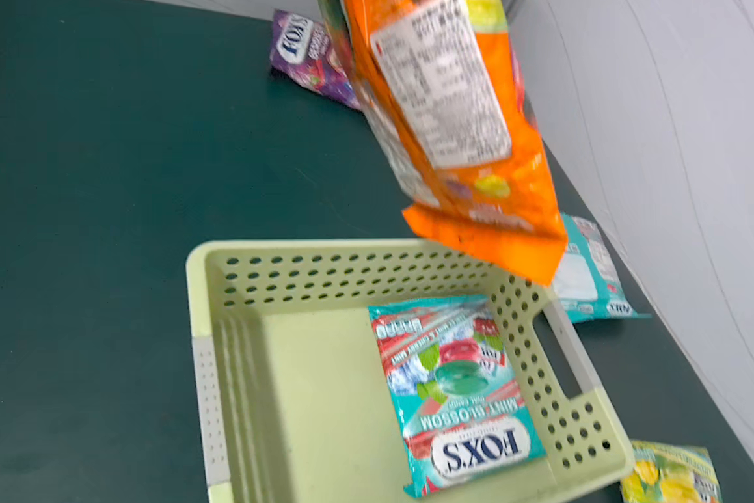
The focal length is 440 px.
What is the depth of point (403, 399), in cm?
37.7
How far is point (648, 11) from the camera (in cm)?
60.0
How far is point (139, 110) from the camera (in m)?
0.442
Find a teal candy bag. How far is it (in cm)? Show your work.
Location: (466, 428)
Opposite edges: (439, 298), (475, 476)
Size in pixels = sqrt((475 - 439)^2 + (476 - 298)^2) = 182 px
Physical size: about 15.9 cm
Distance from the camera = focal length * physical size / size in pixels = 440 * 15.9 / 182 = 38.4 cm
